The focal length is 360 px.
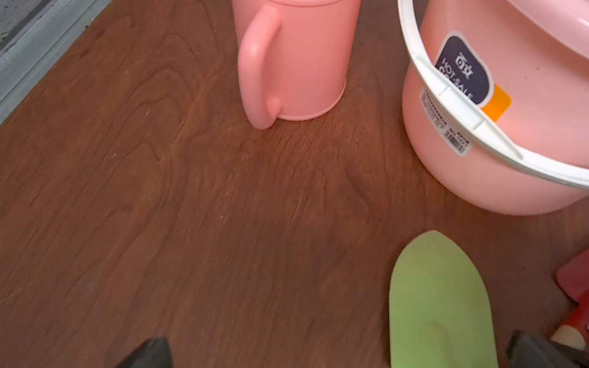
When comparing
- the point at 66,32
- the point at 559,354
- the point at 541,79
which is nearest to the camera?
the point at 559,354

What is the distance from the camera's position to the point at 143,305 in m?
0.253

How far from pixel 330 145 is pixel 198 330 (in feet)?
0.509

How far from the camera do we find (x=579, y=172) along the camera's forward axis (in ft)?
0.512

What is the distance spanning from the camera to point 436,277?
0.254 m

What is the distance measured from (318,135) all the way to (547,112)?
0.179 metres

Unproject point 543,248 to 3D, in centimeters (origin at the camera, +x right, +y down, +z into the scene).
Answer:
(19.6, 4.8, 26.3)

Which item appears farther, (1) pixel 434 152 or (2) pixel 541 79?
(1) pixel 434 152

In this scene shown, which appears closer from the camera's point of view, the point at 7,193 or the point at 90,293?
the point at 90,293

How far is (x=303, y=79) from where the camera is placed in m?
0.266

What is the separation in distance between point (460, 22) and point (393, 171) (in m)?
0.141

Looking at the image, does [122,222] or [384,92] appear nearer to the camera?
[122,222]

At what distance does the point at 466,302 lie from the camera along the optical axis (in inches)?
9.73

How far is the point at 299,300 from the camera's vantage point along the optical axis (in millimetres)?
253

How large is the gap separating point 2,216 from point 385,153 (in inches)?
10.87

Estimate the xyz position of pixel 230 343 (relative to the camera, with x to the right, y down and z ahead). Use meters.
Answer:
(-0.037, 0.092, 0.245)

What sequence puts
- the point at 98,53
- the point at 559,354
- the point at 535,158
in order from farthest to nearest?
the point at 98,53 > the point at 535,158 > the point at 559,354

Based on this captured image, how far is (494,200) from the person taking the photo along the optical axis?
0.803ft

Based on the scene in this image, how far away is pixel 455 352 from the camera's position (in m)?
0.236

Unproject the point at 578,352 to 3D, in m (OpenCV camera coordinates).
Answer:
(0.134, 0.075, 0.161)

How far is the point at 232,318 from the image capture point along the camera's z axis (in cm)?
25.0

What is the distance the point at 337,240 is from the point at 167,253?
4.61 inches

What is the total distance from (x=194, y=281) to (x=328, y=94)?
0.162 meters
